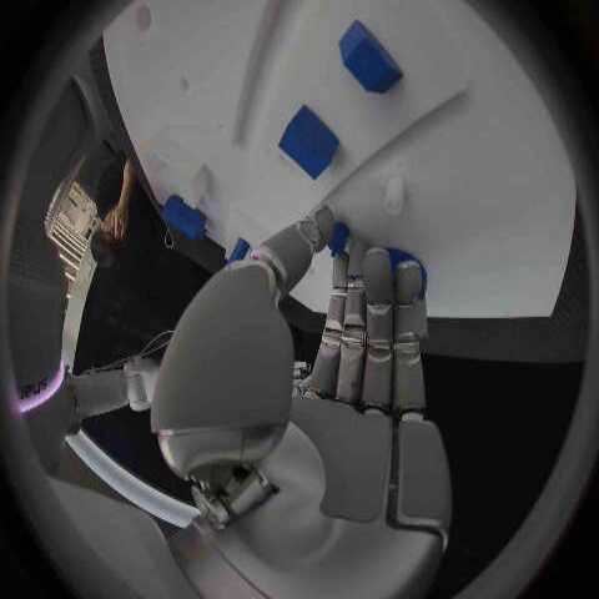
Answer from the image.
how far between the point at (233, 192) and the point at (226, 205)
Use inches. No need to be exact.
1

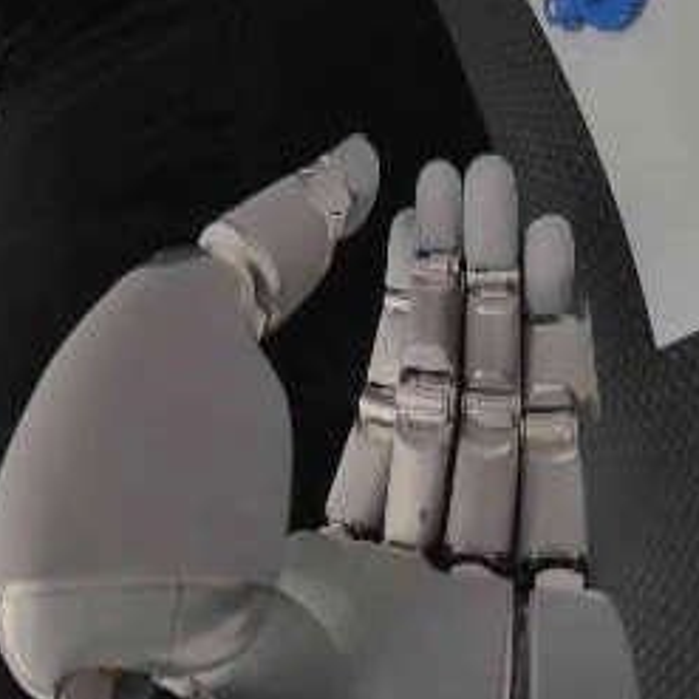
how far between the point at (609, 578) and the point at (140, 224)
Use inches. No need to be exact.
41

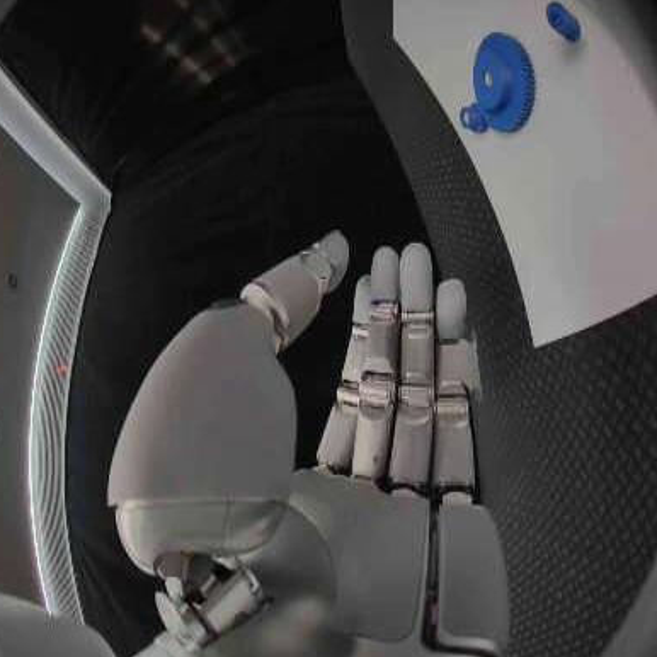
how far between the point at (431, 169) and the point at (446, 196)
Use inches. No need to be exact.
2

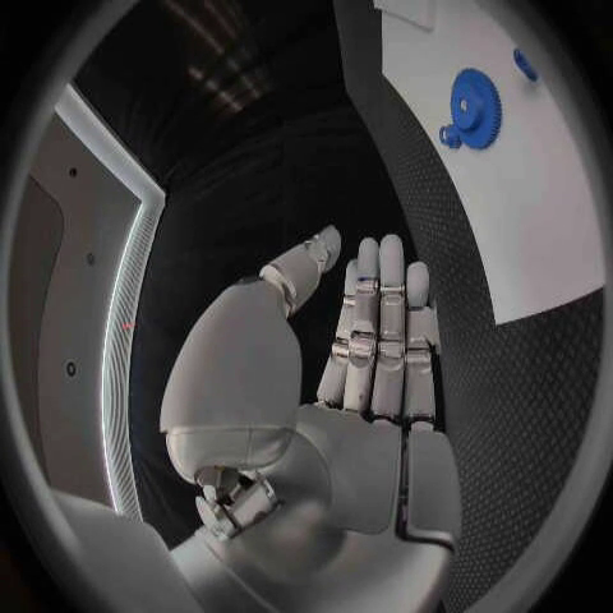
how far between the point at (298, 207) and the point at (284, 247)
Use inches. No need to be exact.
7

